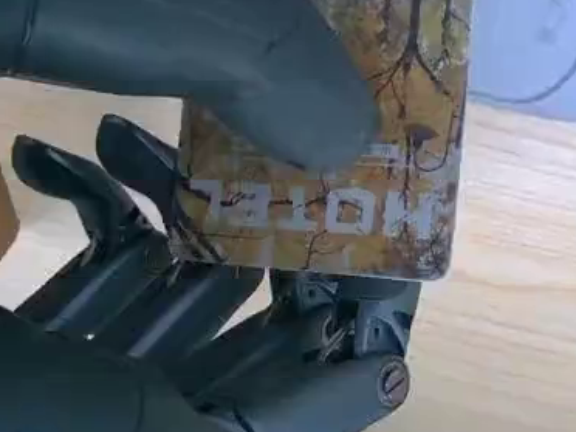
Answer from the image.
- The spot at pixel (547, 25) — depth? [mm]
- Maybe 158 millimeters.
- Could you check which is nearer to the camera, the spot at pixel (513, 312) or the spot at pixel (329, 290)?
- The spot at pixel (329, 290) sits closer.
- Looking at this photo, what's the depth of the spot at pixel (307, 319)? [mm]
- About 132 millimeters.
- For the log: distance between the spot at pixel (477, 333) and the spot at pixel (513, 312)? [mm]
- 20 millimeters or so.
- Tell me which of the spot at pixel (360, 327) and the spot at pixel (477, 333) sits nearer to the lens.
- It's the spot at pixel (360, 327).
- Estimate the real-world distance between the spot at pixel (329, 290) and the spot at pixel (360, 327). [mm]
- Just about 10 millimeters.
